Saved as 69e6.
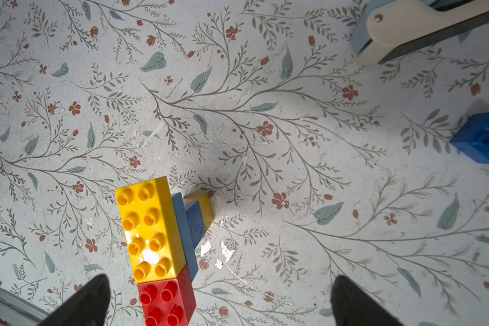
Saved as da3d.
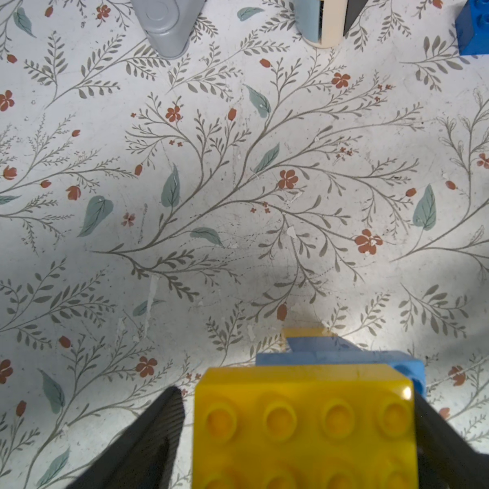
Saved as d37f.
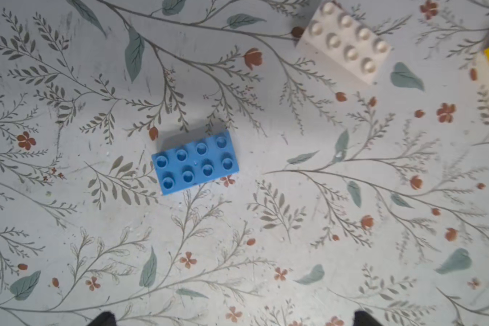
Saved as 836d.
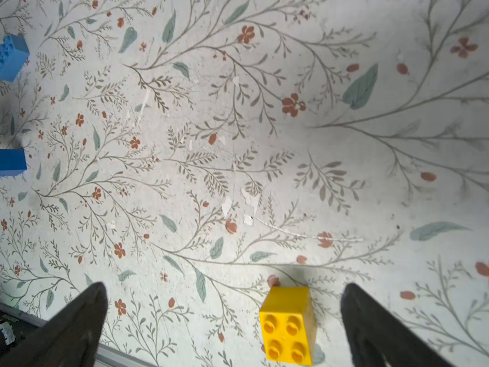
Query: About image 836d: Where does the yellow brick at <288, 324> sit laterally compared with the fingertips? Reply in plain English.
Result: 4.2 centimetres to the right to line up with the yellow brick at <288, 324>.
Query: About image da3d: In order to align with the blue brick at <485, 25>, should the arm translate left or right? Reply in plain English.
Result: My answer: right.
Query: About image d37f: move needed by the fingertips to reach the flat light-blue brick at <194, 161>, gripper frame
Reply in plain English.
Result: It needs 2.9 centimetres to the left, 1.6 centimetres up and 11.7 centimetres forward.
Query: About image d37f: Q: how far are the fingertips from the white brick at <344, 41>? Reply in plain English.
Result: That's about 19.8 centimetres.
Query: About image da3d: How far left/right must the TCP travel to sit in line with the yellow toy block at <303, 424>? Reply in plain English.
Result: Approximately 0.5 centimetres to the right.
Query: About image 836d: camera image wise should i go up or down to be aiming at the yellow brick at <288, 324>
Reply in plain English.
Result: It has to go down to point at the yellow brick at <288, 324>.
